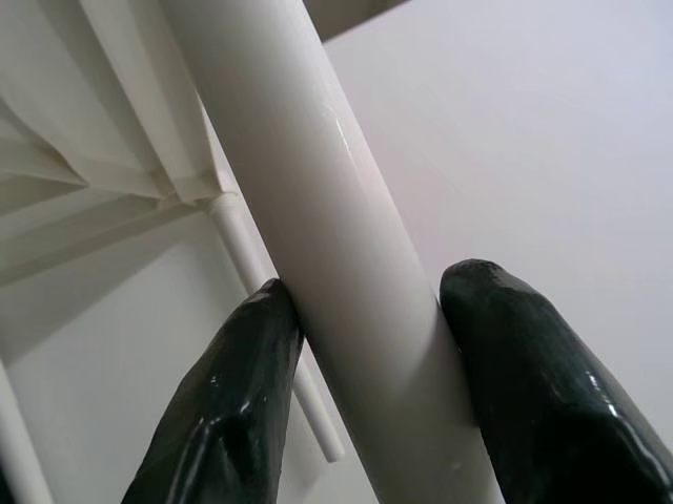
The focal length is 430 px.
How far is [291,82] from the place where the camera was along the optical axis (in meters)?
0.082

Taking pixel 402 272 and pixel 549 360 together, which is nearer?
pixel 549 360

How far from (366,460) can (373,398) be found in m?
0.014

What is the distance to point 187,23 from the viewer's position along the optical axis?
3.28 inches

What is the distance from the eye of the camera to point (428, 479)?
7.6 centimetres

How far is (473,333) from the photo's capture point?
2.87 inches

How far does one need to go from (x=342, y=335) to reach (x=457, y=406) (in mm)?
24

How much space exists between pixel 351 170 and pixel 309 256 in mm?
19

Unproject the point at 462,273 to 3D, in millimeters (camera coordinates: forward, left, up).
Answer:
(83, -24, -5)

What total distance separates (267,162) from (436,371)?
5.1 cm

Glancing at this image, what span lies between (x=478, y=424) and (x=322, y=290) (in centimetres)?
3.7

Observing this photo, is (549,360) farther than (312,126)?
No

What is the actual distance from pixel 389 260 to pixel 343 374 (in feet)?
0.077

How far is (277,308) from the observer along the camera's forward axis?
0.078 m

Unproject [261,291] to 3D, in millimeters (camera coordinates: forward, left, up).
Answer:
(88, 15, -9)

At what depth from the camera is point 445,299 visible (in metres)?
0.085

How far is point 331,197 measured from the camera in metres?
0.082

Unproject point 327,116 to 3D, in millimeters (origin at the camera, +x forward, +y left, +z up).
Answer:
(84, 2, 26)

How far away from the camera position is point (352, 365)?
8.0 cm

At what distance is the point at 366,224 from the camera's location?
83mm
